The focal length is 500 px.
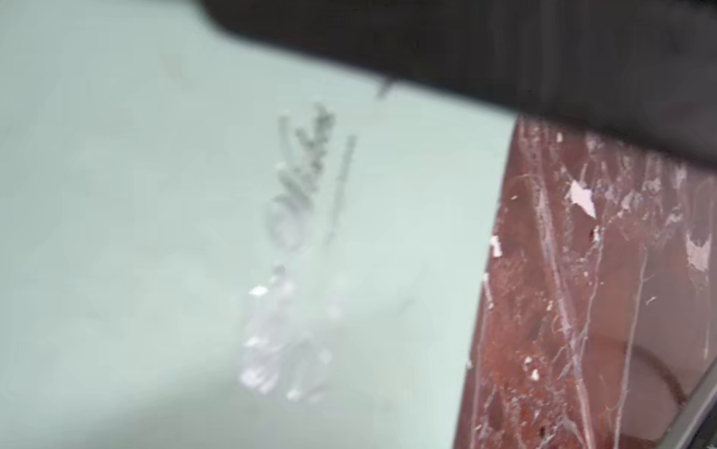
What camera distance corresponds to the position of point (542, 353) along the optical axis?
201mm

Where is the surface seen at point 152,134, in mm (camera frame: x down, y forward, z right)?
(-9, 59, -24)

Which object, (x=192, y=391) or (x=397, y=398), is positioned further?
(x=397, y=398)

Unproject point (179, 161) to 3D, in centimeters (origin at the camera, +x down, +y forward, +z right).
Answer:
(-0.7, 6.1, -2.2)

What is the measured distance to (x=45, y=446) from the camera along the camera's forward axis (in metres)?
0.047

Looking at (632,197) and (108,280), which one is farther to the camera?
(632,197)

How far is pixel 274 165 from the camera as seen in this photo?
0.071 meters

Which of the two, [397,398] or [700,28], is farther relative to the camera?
[397,398]

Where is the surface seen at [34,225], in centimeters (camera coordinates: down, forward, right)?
(0.0, 4.9, -3.3)

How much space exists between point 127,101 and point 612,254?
24.8 cm

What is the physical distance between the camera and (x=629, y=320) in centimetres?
27.0

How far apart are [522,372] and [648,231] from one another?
0.149 m

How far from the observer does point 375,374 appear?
82 mm

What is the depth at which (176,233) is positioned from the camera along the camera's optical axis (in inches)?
2.34

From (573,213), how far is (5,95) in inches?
8.49

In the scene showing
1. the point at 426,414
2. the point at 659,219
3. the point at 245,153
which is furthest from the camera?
the point at 659,219

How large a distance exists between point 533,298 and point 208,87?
0.536 feet

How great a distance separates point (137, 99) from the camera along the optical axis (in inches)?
2.28

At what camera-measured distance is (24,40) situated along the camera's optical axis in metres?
0.050

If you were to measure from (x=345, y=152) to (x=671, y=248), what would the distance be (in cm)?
30.9

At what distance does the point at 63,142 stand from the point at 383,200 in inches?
1.92

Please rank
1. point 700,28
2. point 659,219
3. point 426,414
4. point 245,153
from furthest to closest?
point 659,219 → point 426,414 → point 245,153 → point 700,28

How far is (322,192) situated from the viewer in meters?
0.077
